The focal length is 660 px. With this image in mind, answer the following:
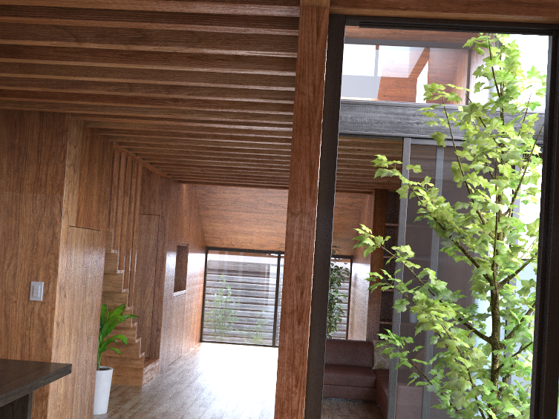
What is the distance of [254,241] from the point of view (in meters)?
10.5

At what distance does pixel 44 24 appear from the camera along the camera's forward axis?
9.37ft

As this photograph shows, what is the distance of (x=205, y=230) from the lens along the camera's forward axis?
10312mm

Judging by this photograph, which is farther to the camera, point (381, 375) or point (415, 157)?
point (381, 375)

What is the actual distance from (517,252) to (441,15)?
1.41 m

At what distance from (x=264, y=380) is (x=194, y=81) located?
497 cm

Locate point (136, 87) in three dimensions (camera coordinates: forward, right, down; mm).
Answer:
(3679, -793, -680)

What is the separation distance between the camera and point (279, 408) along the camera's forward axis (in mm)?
2185

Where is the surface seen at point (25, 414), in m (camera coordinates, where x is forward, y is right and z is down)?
(3.73, -1.46, 1.18)

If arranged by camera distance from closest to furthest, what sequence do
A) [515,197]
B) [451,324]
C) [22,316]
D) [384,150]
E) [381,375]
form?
[451,324]
[515,197]
[22,316]
[384,150]
[381,375]

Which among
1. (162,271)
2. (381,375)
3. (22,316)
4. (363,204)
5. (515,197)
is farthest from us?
(363,204)

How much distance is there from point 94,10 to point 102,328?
3609mm

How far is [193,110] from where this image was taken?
13.9 ft

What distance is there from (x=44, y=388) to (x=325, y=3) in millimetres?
3257

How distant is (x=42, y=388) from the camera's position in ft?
14.1

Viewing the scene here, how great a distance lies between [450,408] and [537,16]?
74.8 inches

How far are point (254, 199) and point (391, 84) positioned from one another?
531 centimetres

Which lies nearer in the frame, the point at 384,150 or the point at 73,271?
the point at 73,271

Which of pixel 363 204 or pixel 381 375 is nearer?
pixel 381 375

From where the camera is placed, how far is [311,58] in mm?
2274

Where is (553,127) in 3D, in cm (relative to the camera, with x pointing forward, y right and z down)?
(227, 94, -28)

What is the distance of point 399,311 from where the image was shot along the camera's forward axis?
10.8 ft

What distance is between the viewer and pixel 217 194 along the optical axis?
9518mm
